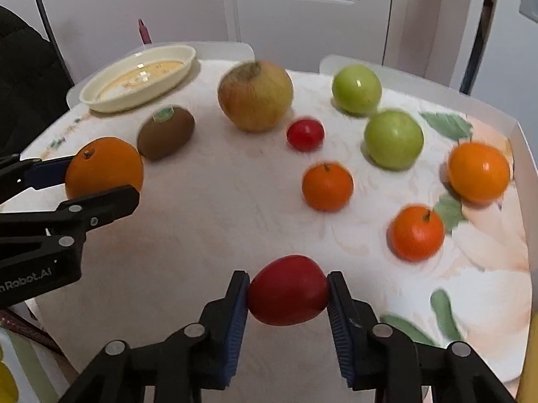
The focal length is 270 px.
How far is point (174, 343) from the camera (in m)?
0.071
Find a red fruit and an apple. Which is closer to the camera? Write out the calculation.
Red fruit: pixel (288, 293), depth ≈ 10.5 cm
Apple: pixel (393, 133), depth ≈ 19.1 cm
Comparison: 10.5 < 19.1
Closer: red fruit
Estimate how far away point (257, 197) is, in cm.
20.2
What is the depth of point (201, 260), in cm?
16.9
